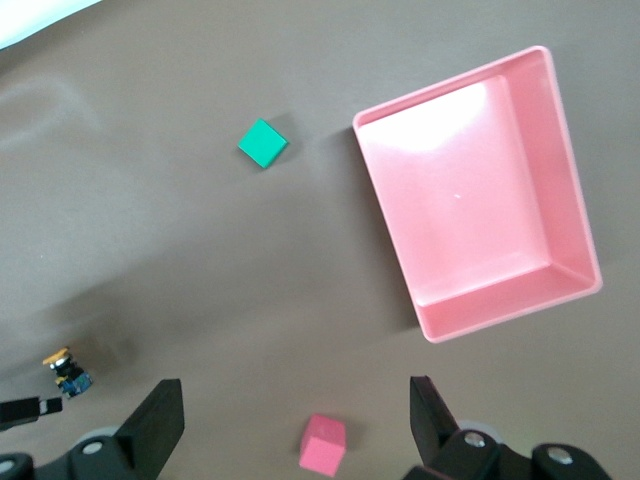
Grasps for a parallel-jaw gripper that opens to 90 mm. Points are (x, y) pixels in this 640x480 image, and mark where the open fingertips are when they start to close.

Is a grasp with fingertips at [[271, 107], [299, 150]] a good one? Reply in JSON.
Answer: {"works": false, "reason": "slips"}

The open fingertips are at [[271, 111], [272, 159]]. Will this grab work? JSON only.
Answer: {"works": false, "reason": "finger_hits_object"}

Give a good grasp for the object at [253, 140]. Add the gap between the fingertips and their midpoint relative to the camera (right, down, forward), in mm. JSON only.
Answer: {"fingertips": [[247, 127], [284, 160]], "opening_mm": 69, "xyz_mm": [-80, -139, 553]}

